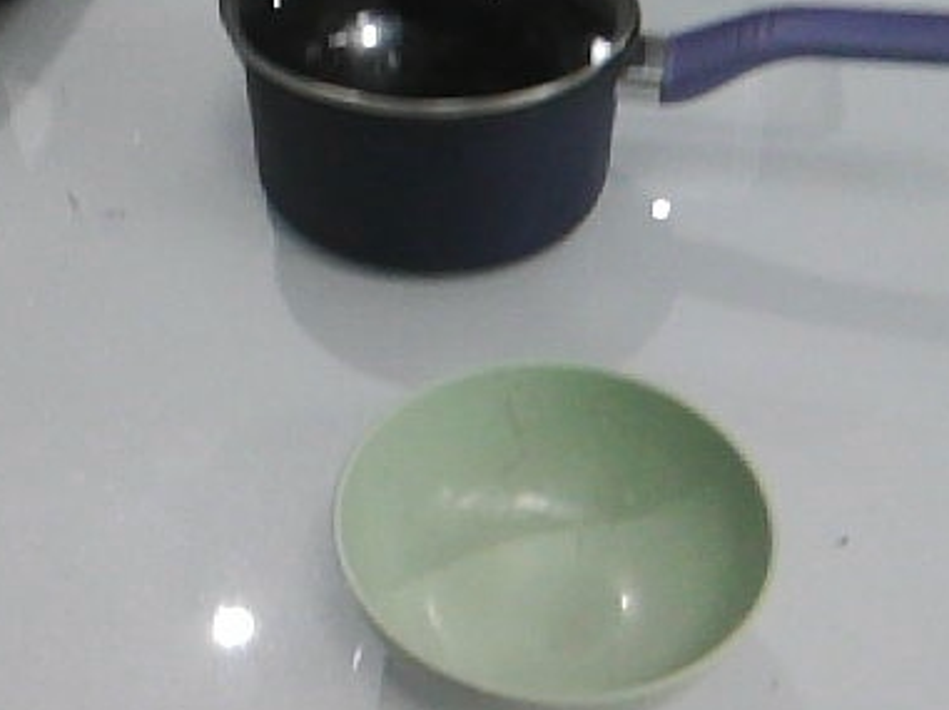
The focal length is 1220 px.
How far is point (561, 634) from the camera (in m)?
0.413
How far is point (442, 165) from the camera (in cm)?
47.7
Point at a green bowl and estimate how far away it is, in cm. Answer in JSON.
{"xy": [551, 531], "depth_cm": 44.2}
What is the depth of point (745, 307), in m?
0.518
